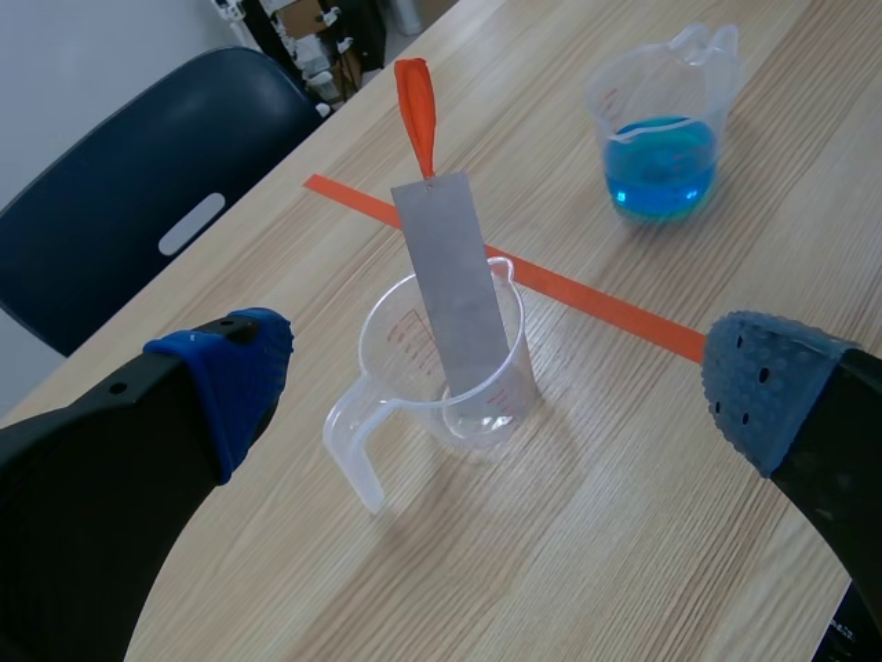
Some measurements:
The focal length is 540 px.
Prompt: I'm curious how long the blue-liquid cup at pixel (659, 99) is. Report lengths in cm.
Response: About 11.8 centimeters.

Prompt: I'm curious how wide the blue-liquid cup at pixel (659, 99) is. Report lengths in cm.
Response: I'd put it at 8.1 centimeters.

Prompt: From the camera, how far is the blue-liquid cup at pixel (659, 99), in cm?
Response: Its depth is about 39.5 centimeters.

